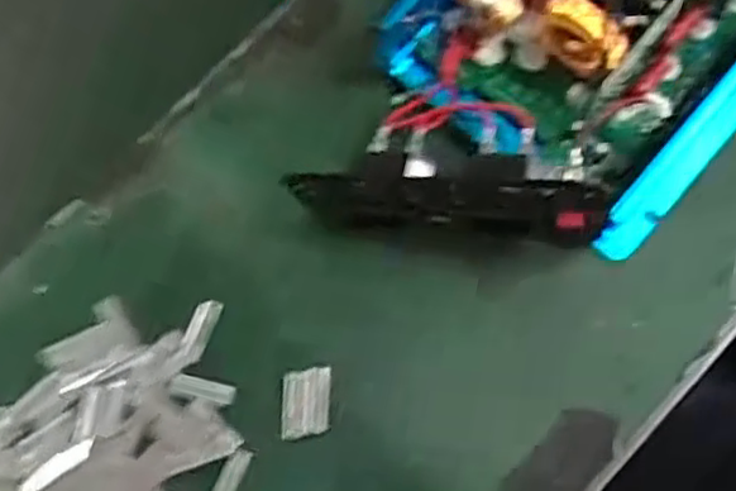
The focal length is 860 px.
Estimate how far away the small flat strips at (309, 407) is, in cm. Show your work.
Edges: (308, 367), (305, 437)
Physical span ≈ 3.4 cm
Span in pixels = √((308 − 305)² + (437 − 367)²) = 70 px
Distance from the camera = focal length × physical span / span in pixels = 860 × 3.4 / 70 = 41.8 cm
